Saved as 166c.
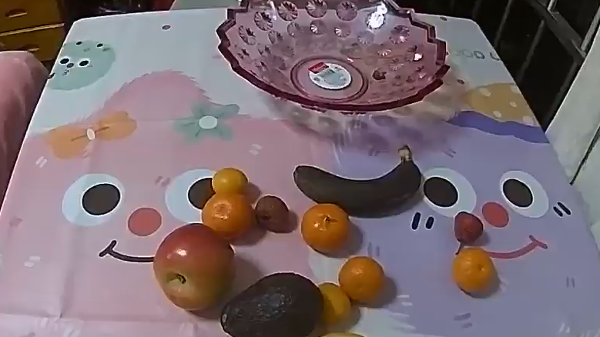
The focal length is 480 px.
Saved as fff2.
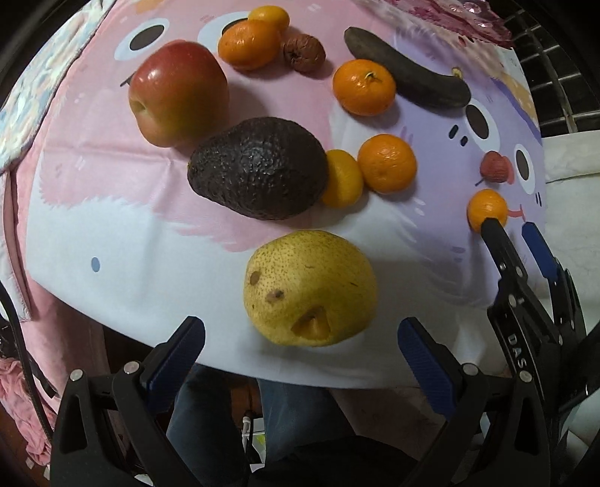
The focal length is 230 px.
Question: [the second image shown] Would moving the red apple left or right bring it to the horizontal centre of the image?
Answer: Right.

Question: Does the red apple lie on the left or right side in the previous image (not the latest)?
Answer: Left.

